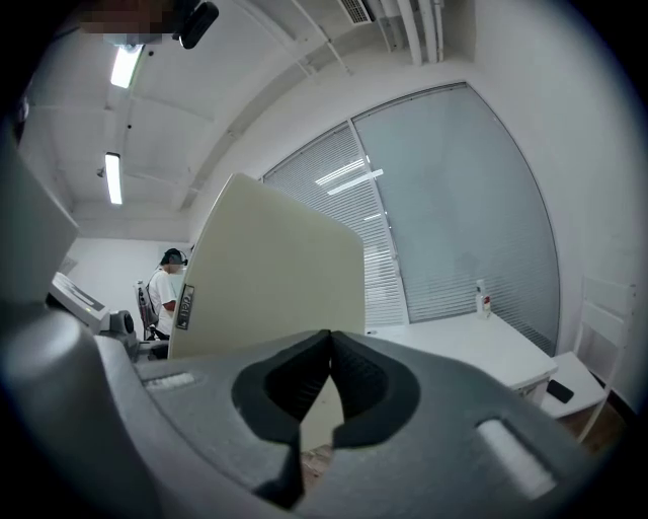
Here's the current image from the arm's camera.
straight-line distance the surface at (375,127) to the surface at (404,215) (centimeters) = 76.9
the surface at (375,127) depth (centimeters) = 96.4
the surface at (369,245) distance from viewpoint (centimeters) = 99.8
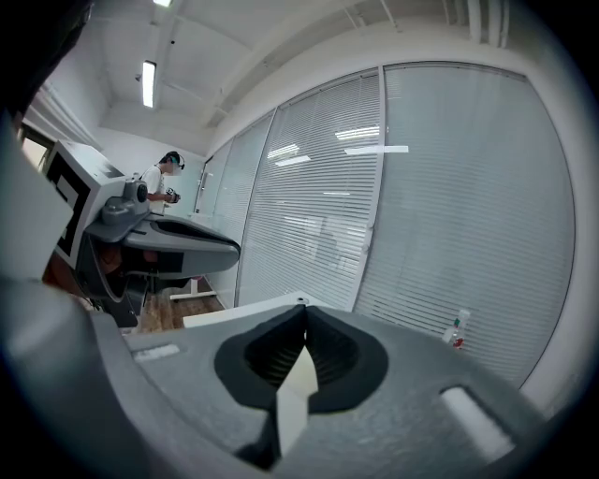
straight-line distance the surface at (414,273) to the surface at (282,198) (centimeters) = 90.9
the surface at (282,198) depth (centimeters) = 100.8
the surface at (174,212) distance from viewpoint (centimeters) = 285.0
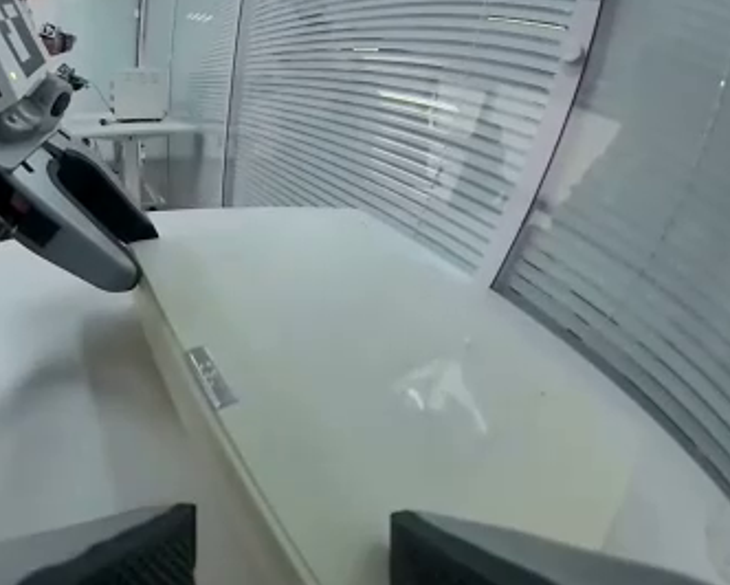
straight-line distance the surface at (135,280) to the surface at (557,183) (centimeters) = 49.5
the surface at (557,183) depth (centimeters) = 43.4
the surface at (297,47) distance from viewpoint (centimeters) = 77.7
